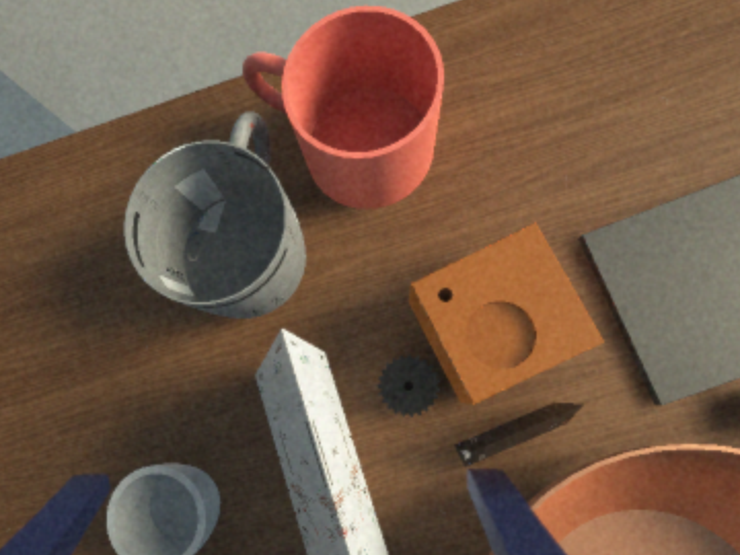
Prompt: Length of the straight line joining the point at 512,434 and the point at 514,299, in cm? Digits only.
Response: 7

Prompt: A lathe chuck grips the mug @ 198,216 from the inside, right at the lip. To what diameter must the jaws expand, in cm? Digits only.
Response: 9

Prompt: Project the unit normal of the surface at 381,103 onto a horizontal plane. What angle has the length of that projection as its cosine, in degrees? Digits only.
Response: 90

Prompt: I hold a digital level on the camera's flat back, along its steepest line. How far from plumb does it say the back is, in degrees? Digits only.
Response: 78

